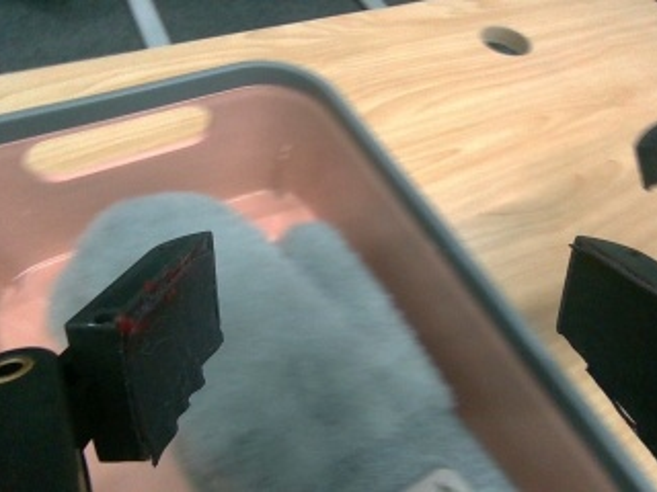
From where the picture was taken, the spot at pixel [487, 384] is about 17.6 cm away.
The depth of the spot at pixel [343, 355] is 18.1 cm.
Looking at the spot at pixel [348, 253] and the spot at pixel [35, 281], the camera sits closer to the spot at pixel [348, 253].
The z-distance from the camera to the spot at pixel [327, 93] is 21.7 cm.
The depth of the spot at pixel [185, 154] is 24.1 cm.
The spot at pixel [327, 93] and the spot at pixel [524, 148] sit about 19.7 cm from each other.
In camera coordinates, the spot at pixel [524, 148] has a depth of 34.1 cm.
